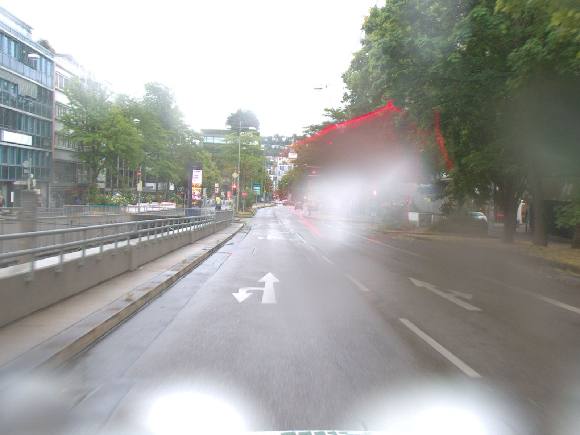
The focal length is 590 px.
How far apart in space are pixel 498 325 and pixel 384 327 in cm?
171

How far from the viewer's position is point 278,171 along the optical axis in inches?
3098

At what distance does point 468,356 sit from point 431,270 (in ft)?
30.6

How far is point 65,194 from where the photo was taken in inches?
2854

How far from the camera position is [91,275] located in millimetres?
9692

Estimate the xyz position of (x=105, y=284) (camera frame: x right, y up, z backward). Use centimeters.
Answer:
(-312, -108, -996)

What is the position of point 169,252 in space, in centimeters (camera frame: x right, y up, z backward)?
(-349, -96, -1698)

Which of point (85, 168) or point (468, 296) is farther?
point (85, 168)

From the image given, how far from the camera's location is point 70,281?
8.65m

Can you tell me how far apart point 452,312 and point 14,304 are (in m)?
6.07

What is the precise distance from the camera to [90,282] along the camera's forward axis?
382 inches

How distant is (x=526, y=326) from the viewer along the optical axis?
26.0ft

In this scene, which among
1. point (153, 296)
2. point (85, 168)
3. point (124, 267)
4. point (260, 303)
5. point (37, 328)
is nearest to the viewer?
point (37, 328)

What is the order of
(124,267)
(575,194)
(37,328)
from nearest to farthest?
(37,328) < (124,267) < (575,194)

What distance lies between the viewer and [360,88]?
1638 inches

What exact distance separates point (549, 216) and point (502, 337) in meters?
16.3

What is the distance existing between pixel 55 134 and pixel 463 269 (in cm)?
5810

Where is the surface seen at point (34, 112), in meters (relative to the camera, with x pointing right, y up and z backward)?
(-25.11, 9.81, -57.74)

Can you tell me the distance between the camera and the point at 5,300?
21.5ft

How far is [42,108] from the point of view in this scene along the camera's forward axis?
6017 cm

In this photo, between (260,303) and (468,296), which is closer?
(260,303)

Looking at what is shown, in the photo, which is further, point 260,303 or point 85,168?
point 85,168

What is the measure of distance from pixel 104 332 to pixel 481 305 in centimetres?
611
